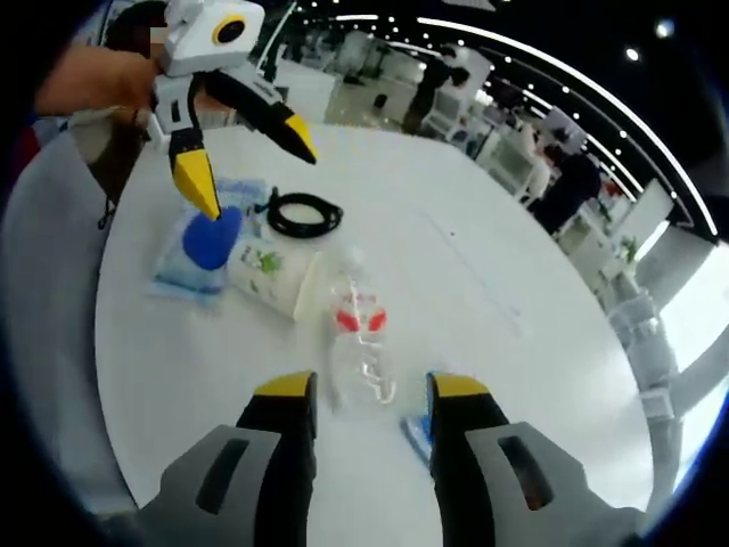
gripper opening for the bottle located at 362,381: 4.6cm
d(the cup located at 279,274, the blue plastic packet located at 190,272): 12.7cm
